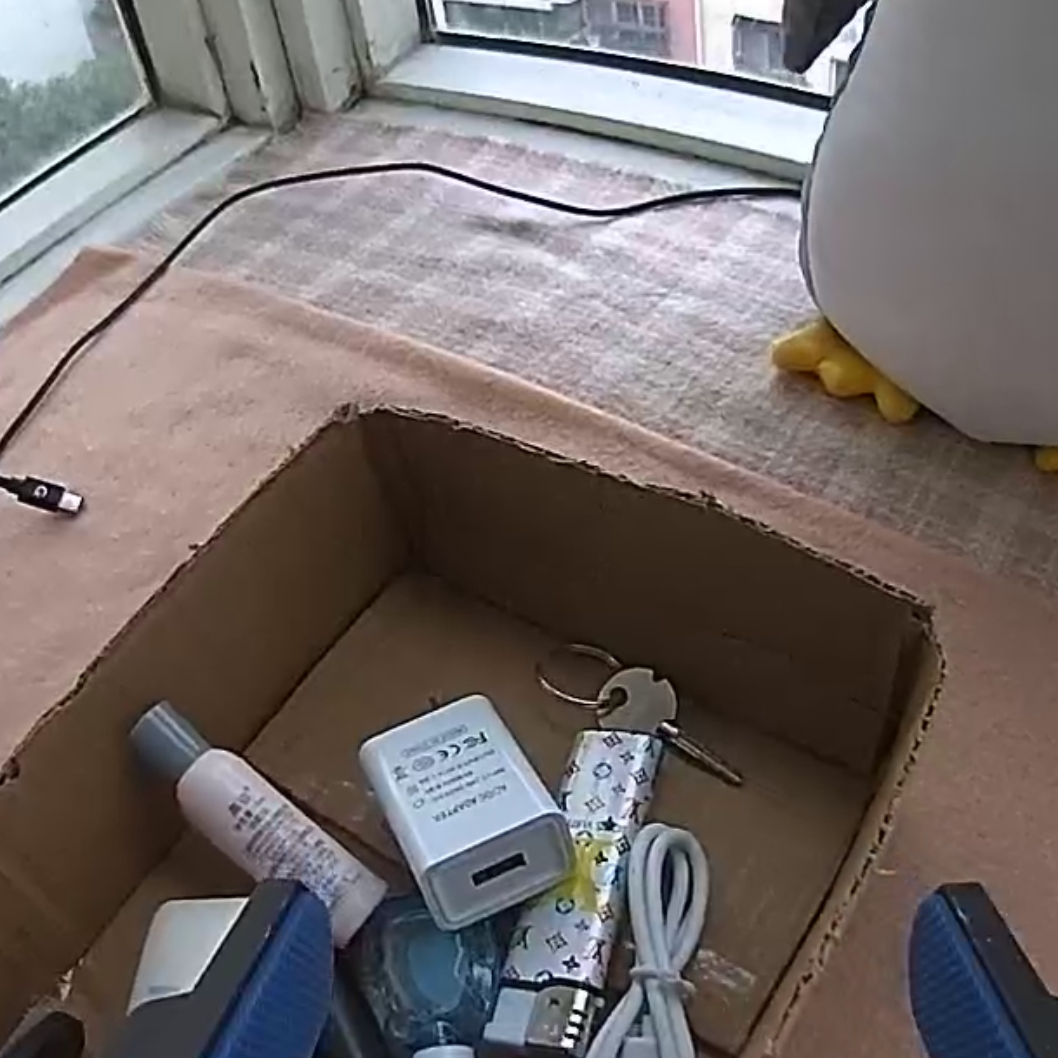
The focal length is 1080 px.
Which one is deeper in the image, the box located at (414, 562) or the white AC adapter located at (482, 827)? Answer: box
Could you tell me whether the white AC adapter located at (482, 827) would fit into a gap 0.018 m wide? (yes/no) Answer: no
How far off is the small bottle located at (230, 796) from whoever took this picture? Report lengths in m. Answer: 0.234
